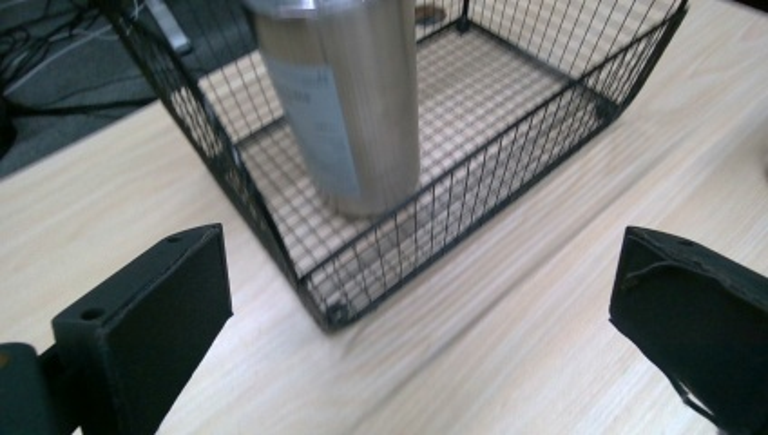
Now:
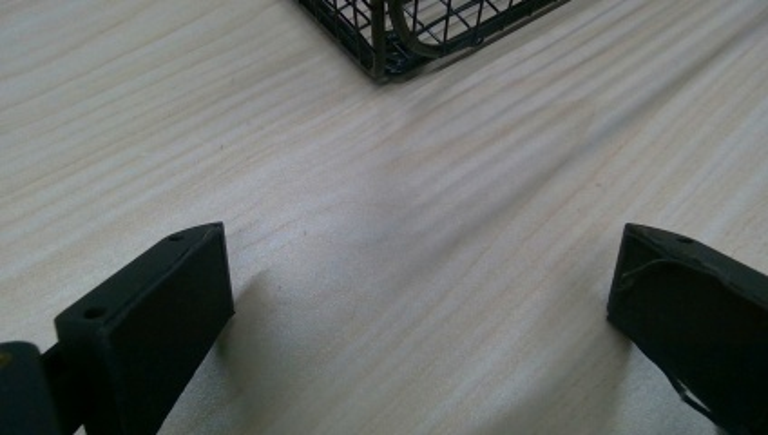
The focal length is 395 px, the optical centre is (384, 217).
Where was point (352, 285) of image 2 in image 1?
out of view
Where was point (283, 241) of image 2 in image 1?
[287, 420]
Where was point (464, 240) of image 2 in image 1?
[365, 416]
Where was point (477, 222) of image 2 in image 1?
[371, 406]
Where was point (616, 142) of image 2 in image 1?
[440, 358]
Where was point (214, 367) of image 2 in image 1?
out of view
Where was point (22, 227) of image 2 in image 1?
[172, 416]
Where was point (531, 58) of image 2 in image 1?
[405, 308]
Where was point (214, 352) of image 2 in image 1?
out of view
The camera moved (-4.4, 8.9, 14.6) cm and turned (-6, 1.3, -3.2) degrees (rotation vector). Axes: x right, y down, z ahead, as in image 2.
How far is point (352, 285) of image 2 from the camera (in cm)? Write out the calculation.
Match in image 1: out of view, so can't triangulate
Depth ≈ 10.1 cm
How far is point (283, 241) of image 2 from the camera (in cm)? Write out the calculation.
Match in image 1: (287, 420)
Lens distortion: small
With the camera's turn undone = (287, 420) rotated by (6, -1.3, 3.2) degrees = (272, 366)
Parallax in y = 366 − 241 = 125 px
Pixels from centre = 366 − 217 = 149 px
Depth = (focal length × move down − pixels from centre × move ahead) ÷ parallax = (395 × 8.9 − 149 × 14.6) ÷ 125 = (3515.5 − 2175.4) ÷ 125 = 1340.1 ÷ 125 = 10.7 cm
